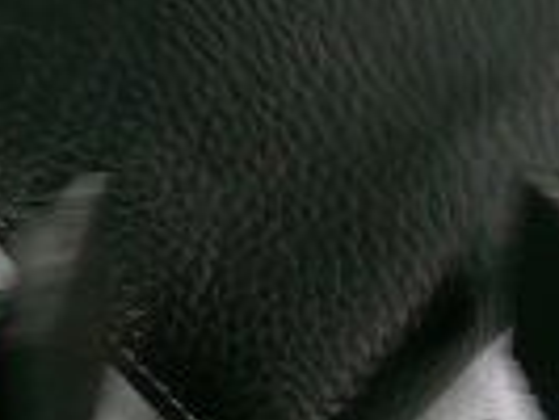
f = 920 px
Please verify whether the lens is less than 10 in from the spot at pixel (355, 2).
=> yep
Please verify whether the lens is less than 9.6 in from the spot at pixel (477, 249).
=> yep
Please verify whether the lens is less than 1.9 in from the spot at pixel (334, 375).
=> nope
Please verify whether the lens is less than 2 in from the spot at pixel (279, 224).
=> nope
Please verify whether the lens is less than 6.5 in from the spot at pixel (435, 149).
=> yep
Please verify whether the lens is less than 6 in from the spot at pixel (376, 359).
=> yep
